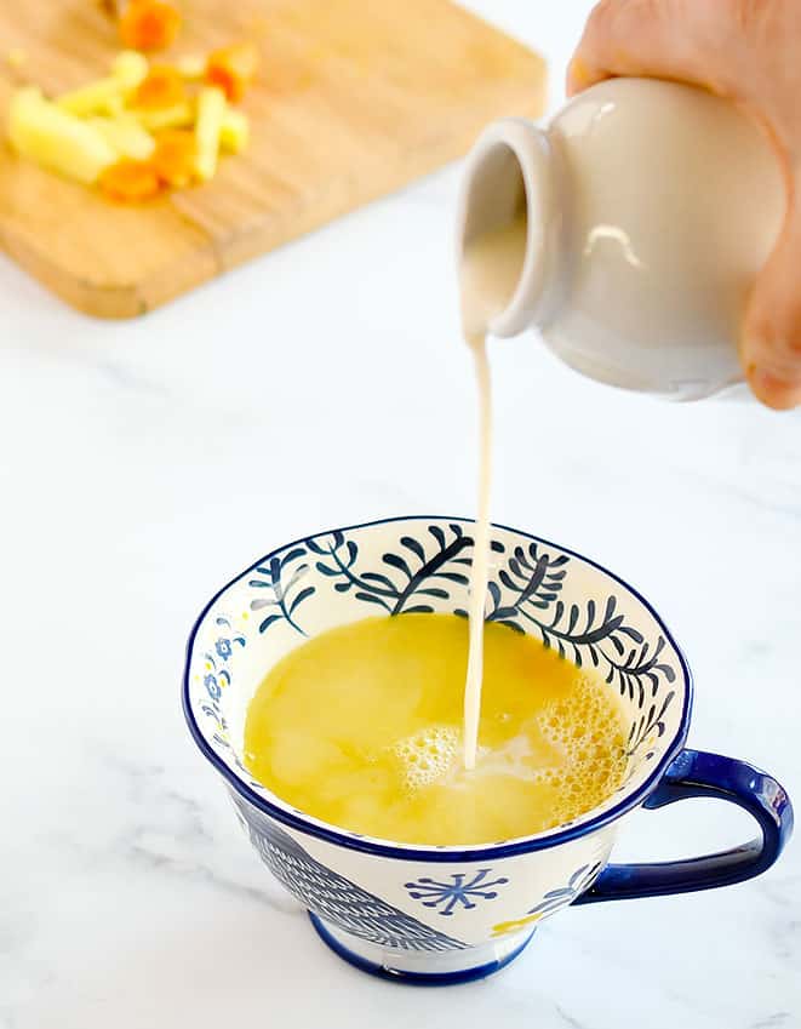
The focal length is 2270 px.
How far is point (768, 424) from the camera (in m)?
0.74
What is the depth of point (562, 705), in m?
0.55
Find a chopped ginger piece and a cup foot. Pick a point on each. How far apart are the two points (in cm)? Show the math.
Chopped ginger piece: pixel (57, 137), depth ≈ 81.8 cm
Cup foot: pixel (418, 960), depth ≈ 52.8 cm
Gap across the image ≈ 27.1 cm
Depth gap = 81.8 − 52.8 = 29.0 cm
Straight-line distance = √(gap across the image² + depth gap²) = √(27.1² + 29.0²) = 39.7 cm
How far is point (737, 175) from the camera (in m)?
0.45
